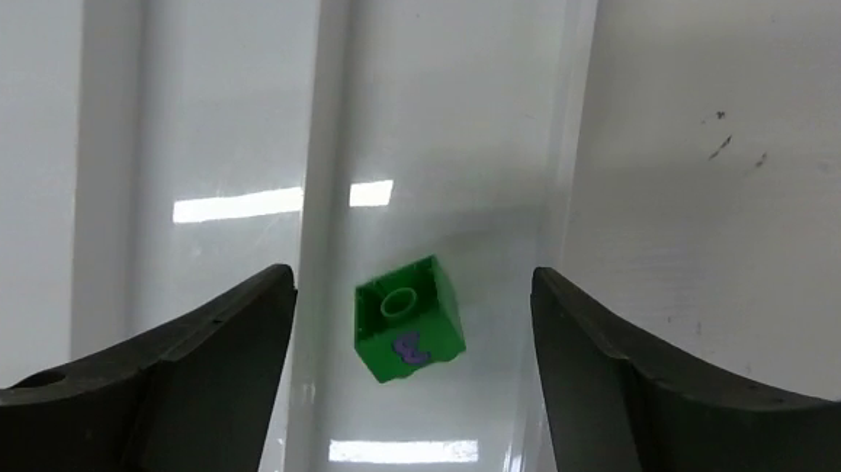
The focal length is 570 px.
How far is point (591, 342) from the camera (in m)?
0.093
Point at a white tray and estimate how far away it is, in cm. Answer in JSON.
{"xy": [372, 48], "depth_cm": 20.5}
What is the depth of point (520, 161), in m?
0.204
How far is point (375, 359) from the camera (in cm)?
17.1
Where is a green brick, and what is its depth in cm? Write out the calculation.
Location: (408, 327)
Opposite edges: (387, 273), (422, 367)
Span in pixels = √((422 - 387)² + (367 - 273)²) = 100 px
Physical span ≈ 3.1 cm
Depth = focal length × physical span / span in pixels = 570 × 3.1 / 100 = 17.7 cm
